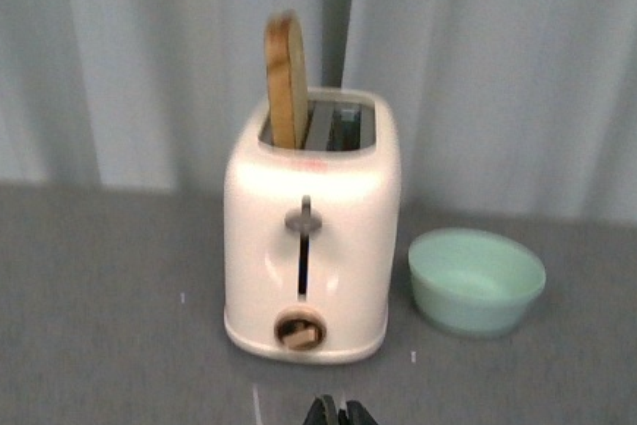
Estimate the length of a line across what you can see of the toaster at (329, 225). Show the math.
True size ≈ 12.0 cm
Edges: (224, 225), (396, 225)
Size in pixels = 396 - 224 = 172 px
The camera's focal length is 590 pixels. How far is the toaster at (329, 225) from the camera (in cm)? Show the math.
Depth = focal length * true size / size in pixels = 590 * 12.0 / 172 = 41.2 cm
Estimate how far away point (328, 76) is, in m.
0.645
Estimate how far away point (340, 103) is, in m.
0.534
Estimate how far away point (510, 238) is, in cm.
67.1
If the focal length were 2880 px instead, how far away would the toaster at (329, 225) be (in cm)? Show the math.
Depth = focal length * true size / size in pixels = 2880 * 12.0 / 172 = 200.9 cm
